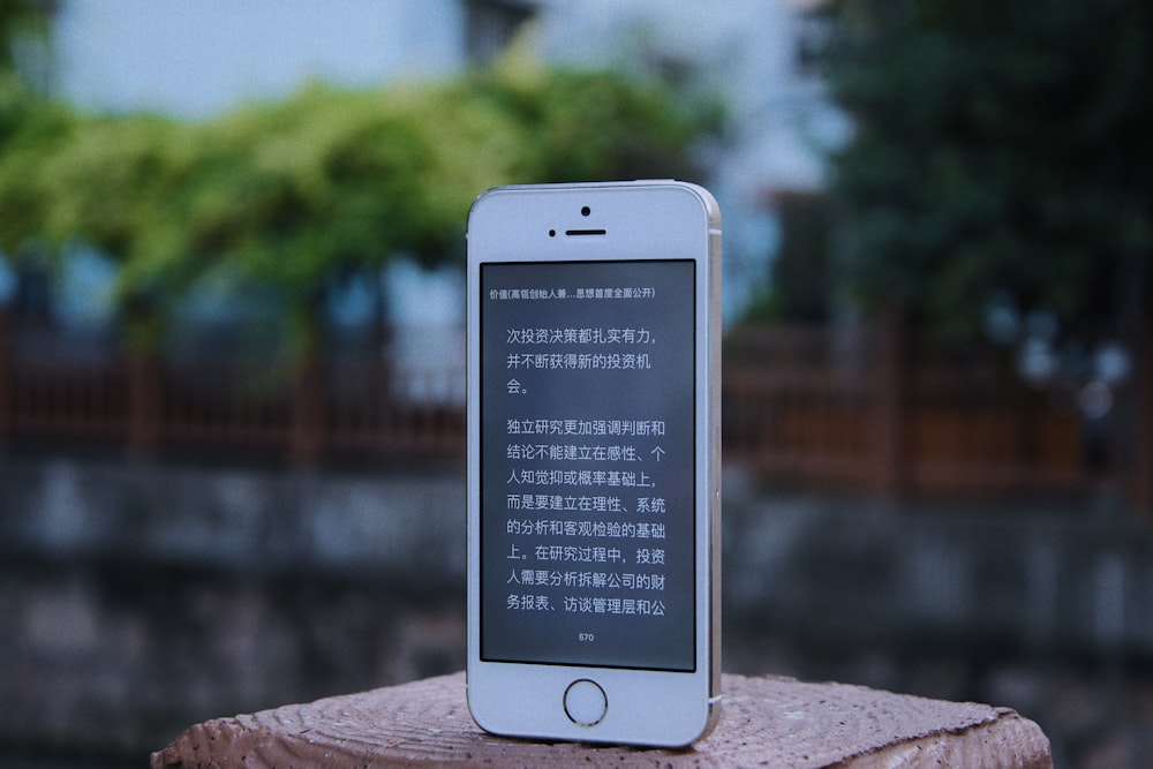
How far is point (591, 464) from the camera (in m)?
0.508
